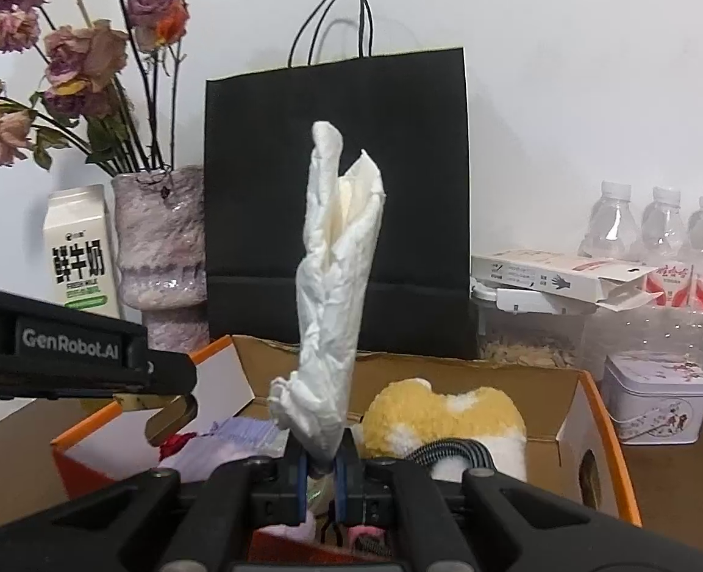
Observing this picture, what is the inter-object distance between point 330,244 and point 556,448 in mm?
325

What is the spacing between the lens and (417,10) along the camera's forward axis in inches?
16.84

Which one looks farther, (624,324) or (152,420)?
(624,324)

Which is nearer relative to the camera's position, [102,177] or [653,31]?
[653,31]

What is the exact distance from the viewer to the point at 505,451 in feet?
0.718

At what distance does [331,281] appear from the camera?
0.098 meters

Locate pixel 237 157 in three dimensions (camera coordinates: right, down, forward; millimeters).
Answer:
(-104, -121, 402)

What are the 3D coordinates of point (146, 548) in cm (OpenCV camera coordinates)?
(-3.3, 4.3, 6.0)

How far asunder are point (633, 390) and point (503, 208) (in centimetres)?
22.7

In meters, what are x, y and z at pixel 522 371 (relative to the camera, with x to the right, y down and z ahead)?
(0.139, 0.066, 0.343)

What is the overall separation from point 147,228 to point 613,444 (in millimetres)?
434

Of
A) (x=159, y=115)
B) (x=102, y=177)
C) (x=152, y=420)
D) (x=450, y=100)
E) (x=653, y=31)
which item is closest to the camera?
(x=152, y=420)

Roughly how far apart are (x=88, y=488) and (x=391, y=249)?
28.8 cm

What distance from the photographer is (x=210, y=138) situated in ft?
1.332

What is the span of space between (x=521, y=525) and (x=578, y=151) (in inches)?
17.86

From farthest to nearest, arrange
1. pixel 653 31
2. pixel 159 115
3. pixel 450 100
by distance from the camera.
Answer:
1. pixel 159 115
2. pixel 653 31
3. pixel 450 100

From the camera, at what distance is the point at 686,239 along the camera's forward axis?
0.379 metres

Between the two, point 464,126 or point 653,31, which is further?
point 653,31

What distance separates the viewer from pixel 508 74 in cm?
42.2

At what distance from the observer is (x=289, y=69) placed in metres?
0.377

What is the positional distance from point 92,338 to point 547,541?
11.3cm

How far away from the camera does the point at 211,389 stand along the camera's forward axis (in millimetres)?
378

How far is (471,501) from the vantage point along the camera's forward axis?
0.262ft
